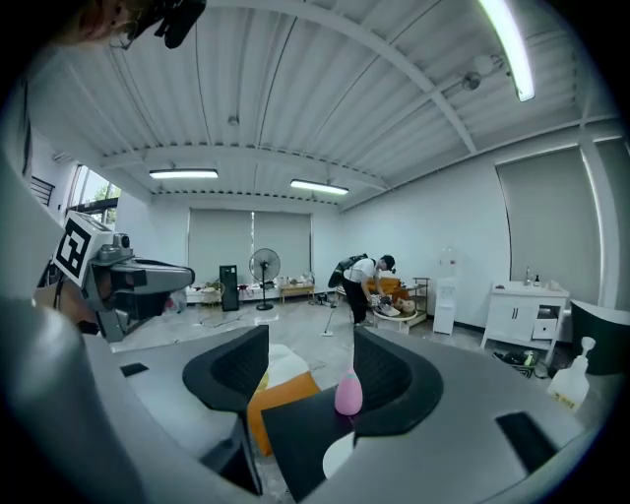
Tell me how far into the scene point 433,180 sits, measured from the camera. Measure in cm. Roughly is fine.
213

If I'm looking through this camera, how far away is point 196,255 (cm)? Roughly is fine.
313

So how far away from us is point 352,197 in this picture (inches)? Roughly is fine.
156

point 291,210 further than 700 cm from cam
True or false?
False

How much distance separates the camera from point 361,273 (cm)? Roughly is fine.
206

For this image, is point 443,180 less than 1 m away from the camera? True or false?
False

